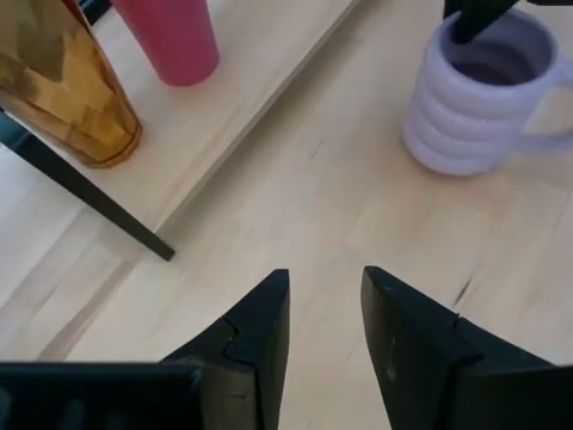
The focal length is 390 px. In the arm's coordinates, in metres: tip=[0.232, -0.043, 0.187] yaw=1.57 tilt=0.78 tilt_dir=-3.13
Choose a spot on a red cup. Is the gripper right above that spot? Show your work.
Red cup: pixel (167, 23)
Where the gripper would land: (302, 355)
Error right in the picture ≈ -0.094 m
Error up in the picture ≈ 0.219 m
Picture right, in the arm's axes = (cos(yaw), sin(yaw)) = (cos(1.57), sin(1.57)) = (0.001, 1.000)
Picture up, in the arm's axes = (-sin(yaw), cos(yaw)) = (-1.000, 0.001)
Move = error right * picture right + error up * picture up = -0.094 * (0.001, 1.000) + 0.219 * (-1.000, 0.001) = (-0.219, -0.094) m
Target = tip + move = (0.232, -0.043) + (-0.219, -0.094) = (0.013, -0.137) m
Length of the move = sqrt((-0.219)^2 + (-0.094)^2) = 0.238 m
Lined up (within 0.02 m)? 0.238 >= 0.02, so no
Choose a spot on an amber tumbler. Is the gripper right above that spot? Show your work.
Amber tumbler: pixel (17, 45)
Where the gripper would land: (302, 355)
Error right in the picture ≈ -0.146 m
Error up in the picture ≈ 0.136 m
Picture right, in the arm's axes = (cos(yaw), sin(yaw)) = (cos(1.57), sin(1.57)) = (0.001, 1.000)
Picture up, in the arm's axes = (-sin(yaw), cos(yaw)) = (-1.000, 0.001)
Move = error right * picture right + error up * picture up = -0.146 * (0.001, 1.000) + 0.136 * (-1.000, 0.001) = (-0.136, -0.146) m
Target = tip + move = (0.232, -0.043) + (-0.136, -0.146) = (0.096, -0.189) m
Length of the move = sqrt((-0.136)^2 + (-0.146)^2) = 0.200 m
Lined up (within 0.02 m)? 0.200 >= 0.02, so no
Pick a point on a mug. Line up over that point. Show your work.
Mug: pixel (518, 71)
Where the gripper would land: (302, 355)
Error right in the picture ≈ 0.158 m
Error up in the picture ≈ 0.181 m
Picture right, in the arm's axes = (cos(yaw), sin(yaw)) = (cos(1.57), sin(1.57)) = (0.001, 1.000)
Picture up, in the arm's axes = (-sin(yaw), cos(yaw)) = (-1.000, 0.001)
Move = error right * picture right + error up * picture up = 0.158 * (0.001, 1.000) + 0.181 * (-1.000, 0.001) = (-0.181, 0.158) m
Target = tip + move = (0.232, -0.043) + (-0.181, 0.158) = (0.051, 0.115) m
Length of the move = sqrt((-0.181)^2 + 0.158^2) = 0.240 m
Lined up before the move (within 0.02 m)? 0.240 >= 0.02, so no
